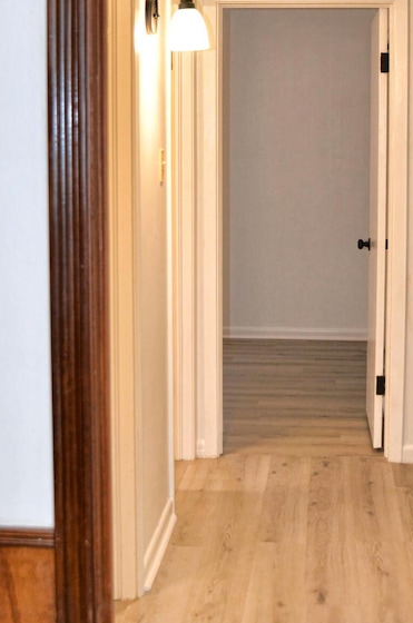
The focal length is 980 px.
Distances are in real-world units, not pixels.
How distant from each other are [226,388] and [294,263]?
1.66m

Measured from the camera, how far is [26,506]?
6.01ft

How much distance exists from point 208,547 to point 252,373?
2.59 meters

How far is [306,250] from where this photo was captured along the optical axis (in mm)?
7188

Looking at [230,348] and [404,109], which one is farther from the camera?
[230,348]

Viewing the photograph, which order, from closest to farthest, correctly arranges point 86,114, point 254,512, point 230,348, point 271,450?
point 86,114
point 254,512
point 271,450
point 230,348

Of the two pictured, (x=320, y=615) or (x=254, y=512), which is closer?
(x=320, y=615)

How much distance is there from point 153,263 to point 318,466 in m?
1.55

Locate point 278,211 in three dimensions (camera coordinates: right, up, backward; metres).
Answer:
(0.53, 0.73, -7.15)

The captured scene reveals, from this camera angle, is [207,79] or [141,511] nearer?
[141,511]

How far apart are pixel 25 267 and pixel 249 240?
552cm

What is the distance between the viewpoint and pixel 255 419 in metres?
5.27

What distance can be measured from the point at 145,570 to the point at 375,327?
1.88 metres

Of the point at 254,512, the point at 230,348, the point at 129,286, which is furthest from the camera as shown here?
the point at 230,348

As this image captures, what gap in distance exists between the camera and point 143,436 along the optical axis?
3314 millimetres

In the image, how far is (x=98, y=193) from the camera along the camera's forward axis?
1750 mm

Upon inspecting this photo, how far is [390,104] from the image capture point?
4.44 m

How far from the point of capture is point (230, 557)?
361 centimetres

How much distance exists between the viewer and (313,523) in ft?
12.8

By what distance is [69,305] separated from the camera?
5.74 feet

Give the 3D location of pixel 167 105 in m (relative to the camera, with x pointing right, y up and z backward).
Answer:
(-0.15, 0.79, -3.72)

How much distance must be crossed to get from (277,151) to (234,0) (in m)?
2.69

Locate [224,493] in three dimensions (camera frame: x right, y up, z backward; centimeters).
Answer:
(8, -77, -423)
